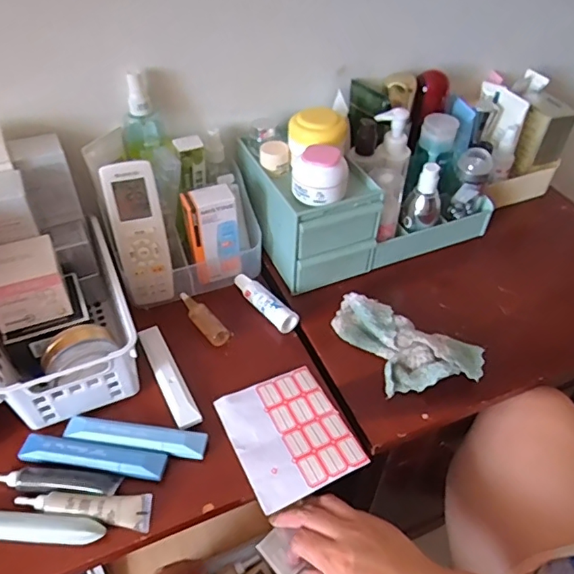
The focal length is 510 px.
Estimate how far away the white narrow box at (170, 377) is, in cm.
51.4
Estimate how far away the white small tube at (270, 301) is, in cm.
58.8
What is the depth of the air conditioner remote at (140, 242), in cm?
55.8
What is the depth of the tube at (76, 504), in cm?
42.1
